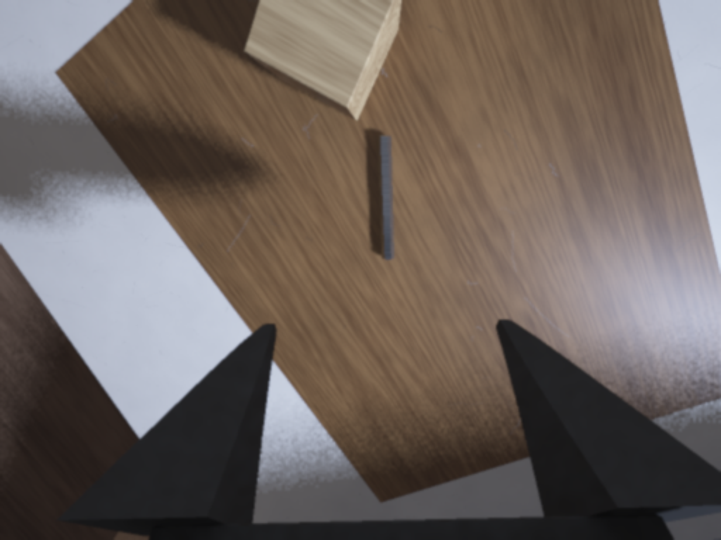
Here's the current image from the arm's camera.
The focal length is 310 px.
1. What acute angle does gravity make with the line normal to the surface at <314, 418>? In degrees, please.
3°
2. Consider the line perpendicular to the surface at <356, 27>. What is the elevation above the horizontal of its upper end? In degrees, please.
90°
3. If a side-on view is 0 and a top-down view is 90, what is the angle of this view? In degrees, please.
70°
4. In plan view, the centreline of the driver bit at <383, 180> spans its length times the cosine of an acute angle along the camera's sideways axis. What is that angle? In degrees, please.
87°
